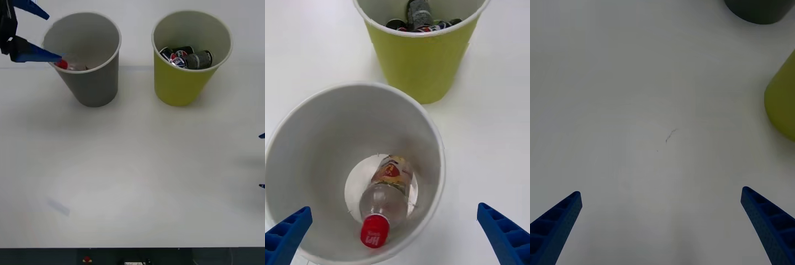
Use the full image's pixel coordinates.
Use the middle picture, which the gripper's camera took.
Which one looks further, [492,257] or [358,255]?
[492,257]

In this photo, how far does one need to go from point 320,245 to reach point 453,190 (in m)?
0.28

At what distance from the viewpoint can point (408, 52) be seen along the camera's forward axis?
33.3 centimetres

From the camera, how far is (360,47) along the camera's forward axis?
1.914 ft

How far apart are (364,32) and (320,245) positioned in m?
0.54

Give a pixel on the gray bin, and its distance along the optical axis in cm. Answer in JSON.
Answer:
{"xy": [431, 133], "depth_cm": 24.7}

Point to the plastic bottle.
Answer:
[387, 199]

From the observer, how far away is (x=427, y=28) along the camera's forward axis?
361 mm

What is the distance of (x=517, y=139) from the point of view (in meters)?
0.46

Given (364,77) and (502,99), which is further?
(364,77)

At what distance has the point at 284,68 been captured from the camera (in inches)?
22.75

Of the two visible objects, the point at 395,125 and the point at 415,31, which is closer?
the point at 395,125

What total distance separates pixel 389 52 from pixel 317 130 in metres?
0.17

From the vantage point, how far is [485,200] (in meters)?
0.42

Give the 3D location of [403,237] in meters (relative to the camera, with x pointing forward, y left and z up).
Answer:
(0.210, -0.006, -0.105)

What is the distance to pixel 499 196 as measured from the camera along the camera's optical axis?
16.57 inches

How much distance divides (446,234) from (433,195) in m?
0.23

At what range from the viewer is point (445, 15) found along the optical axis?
0.45 meters

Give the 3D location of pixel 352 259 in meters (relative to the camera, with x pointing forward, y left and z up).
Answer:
(0.208, 0.046, -0.128)
